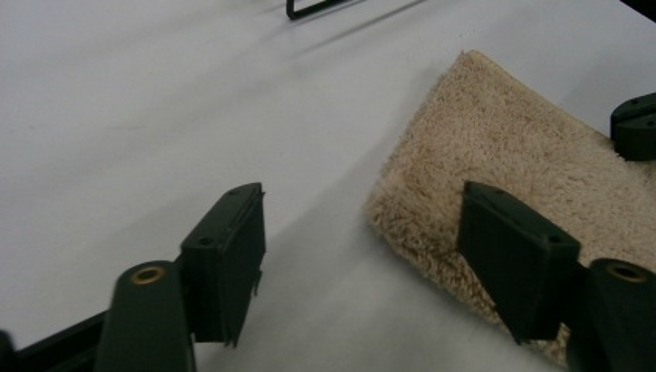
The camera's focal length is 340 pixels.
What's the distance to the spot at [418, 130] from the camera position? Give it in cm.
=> 16.1 cm.
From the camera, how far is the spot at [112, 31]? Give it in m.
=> 0.169 m.
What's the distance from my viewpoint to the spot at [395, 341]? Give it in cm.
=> 12.1 cm.
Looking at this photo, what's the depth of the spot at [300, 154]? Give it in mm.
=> 154 mm.
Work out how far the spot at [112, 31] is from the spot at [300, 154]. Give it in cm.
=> 11.7 cm.
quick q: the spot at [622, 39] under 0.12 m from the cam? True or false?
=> False.
